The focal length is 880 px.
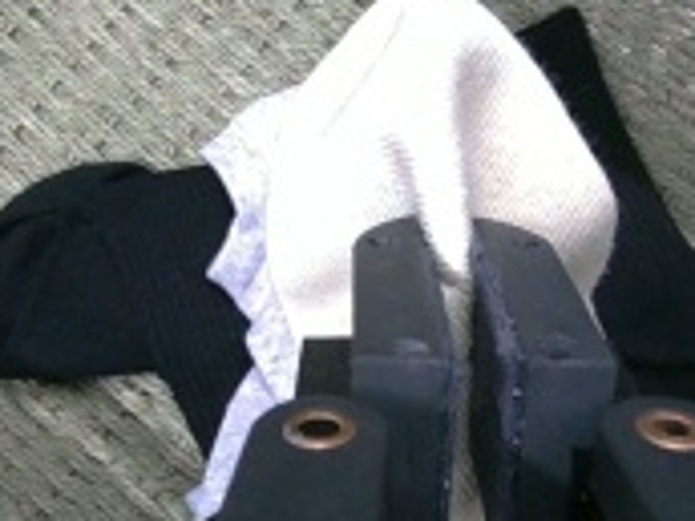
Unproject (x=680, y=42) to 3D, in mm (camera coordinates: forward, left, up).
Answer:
(273, -106, 69)

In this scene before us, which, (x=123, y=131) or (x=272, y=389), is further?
(x=123, y=131)

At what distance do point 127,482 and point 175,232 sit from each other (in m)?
0.085

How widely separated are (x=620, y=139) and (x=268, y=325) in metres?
0.137

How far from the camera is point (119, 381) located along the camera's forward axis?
303mm

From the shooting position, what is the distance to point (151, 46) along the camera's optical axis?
0.327 metres

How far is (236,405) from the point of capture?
0.925ft

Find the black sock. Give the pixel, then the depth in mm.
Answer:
[103, 280], 299 mm

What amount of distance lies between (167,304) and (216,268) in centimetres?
2.2

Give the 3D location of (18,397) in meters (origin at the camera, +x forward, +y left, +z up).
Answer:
(0.305, 0.113, -0.047)

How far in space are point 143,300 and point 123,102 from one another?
0.258 feet

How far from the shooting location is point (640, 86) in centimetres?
30.9

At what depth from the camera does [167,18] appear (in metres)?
0.328

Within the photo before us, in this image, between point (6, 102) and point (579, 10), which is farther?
point (6, 102)

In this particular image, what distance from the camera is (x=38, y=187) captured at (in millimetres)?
307

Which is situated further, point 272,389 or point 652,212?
point 652,212

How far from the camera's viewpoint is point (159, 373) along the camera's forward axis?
0.298 m

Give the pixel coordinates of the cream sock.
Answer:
(426, 135)

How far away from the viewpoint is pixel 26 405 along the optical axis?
0.997ft
